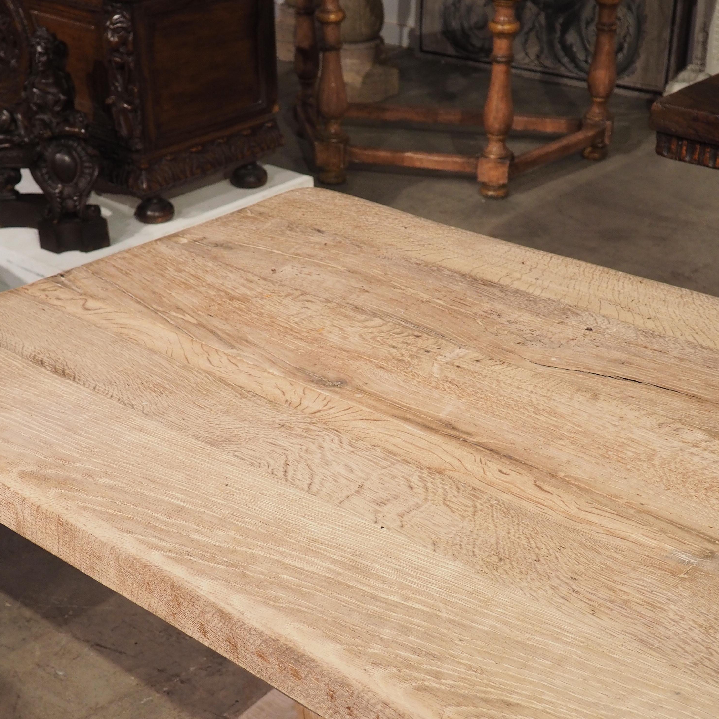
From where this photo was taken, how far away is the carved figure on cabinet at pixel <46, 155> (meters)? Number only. 3.416
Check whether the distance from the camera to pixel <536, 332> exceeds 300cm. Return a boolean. false
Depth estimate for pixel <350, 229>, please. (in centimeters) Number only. 243.6
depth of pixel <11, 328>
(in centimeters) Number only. 216.6
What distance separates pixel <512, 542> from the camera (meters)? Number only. 1.837
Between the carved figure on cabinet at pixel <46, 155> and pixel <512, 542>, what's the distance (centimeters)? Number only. 190.1
